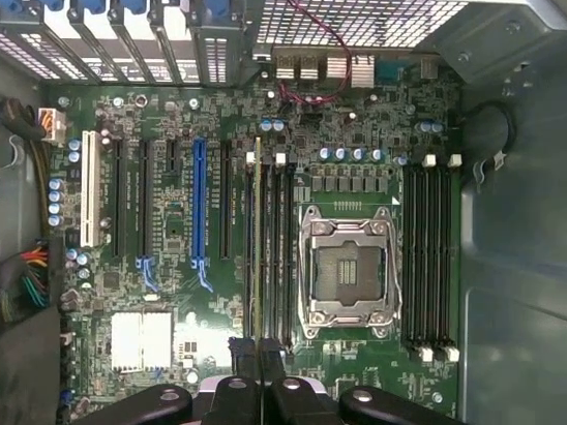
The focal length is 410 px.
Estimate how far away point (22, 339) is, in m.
0.238
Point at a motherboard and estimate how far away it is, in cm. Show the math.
Pixel: (219, 215)
Edge pixels: (66, 244), (459, 240)
Size in the image = √((459 − 66)² + (244 − 240)²) = 393 px
Real size ≈ 30.7 cm
Distance = focal length × real size / size in the image = 410 × 30.7 / 393 = 32.0 cm
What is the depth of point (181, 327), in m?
0.314
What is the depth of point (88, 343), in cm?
31.2
